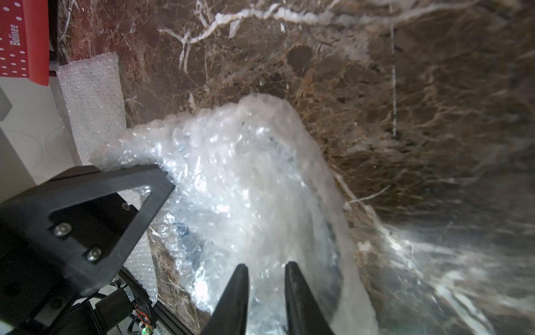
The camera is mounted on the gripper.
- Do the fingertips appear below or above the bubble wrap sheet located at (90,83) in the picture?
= below
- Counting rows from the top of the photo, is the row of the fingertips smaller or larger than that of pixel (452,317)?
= smaller
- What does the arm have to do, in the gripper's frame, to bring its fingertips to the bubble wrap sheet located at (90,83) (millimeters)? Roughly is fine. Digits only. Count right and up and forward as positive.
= -286, 66, 259
